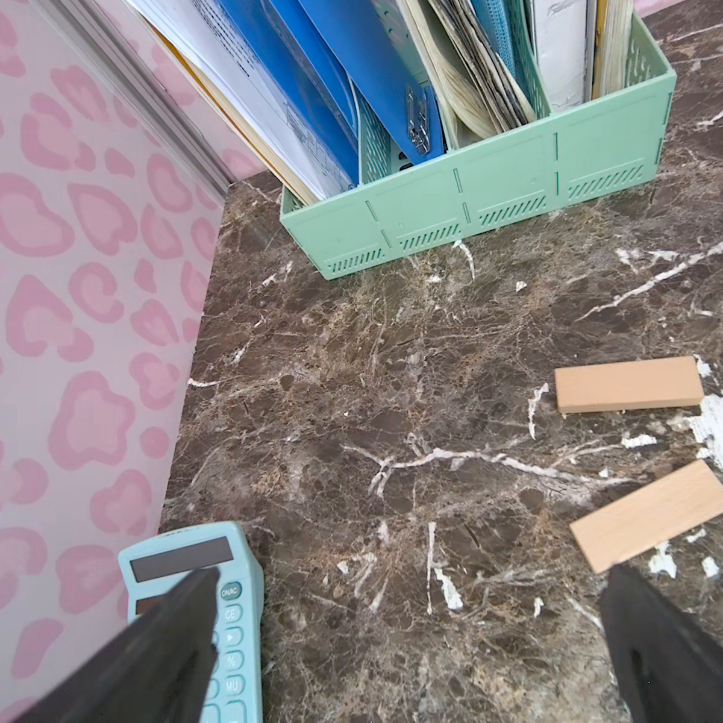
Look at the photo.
the green file organizer z distance from camera: 12.9 inches
the block at (681, 500) measured length: 3.6 inches
